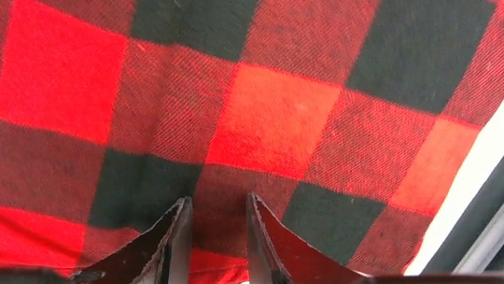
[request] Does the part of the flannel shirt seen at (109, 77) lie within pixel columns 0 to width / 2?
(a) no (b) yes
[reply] (b) yes
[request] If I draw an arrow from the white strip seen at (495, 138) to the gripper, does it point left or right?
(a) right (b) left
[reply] (b) left
